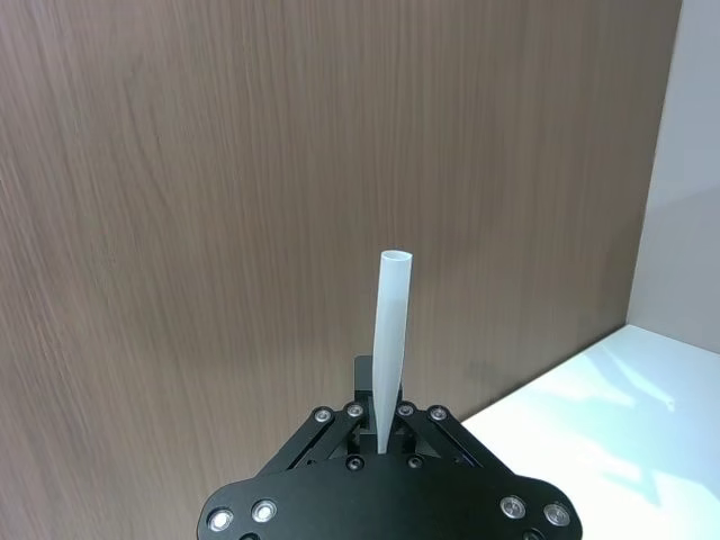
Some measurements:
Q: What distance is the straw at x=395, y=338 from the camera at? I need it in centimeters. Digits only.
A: 14.8
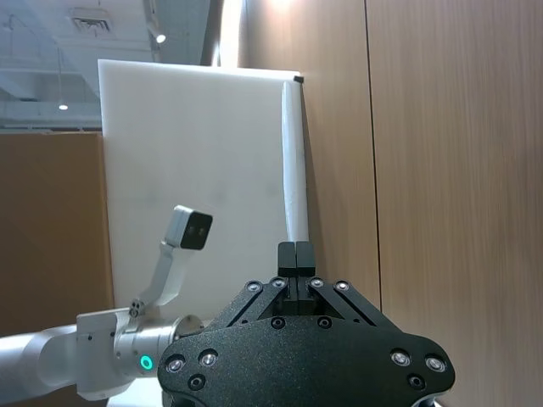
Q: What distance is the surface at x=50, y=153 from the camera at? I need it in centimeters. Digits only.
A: 75.1
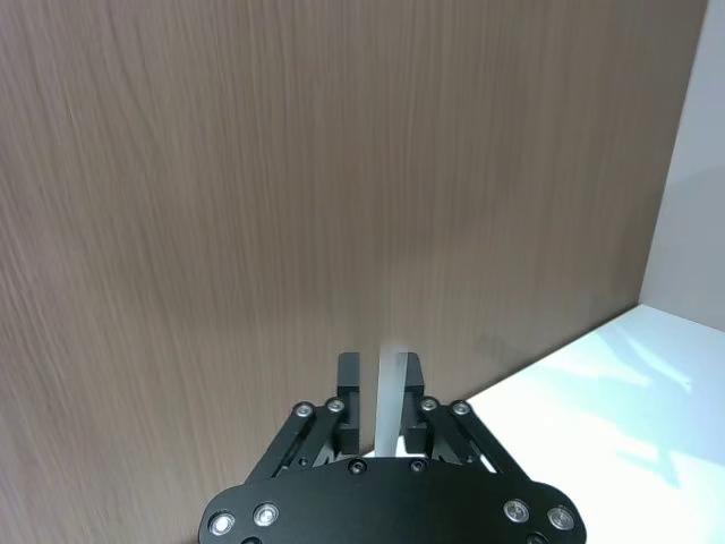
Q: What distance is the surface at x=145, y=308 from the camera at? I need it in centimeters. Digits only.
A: 27.0
